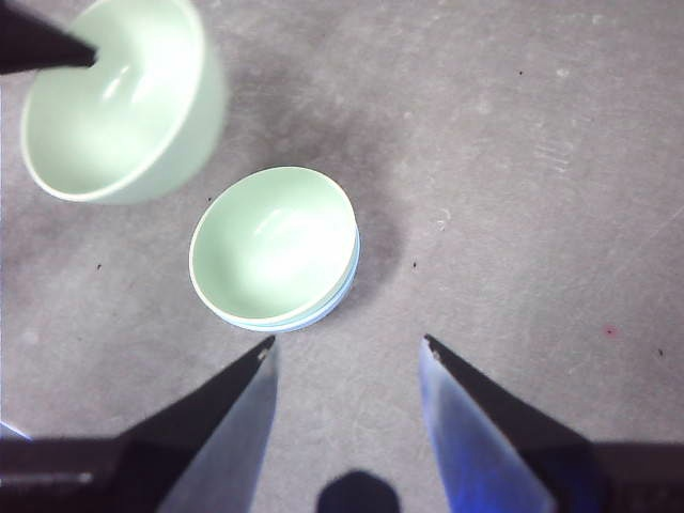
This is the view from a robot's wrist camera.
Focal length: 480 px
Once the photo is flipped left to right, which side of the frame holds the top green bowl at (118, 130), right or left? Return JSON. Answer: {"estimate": "right"}
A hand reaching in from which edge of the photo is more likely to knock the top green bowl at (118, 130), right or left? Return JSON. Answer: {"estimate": "left"}
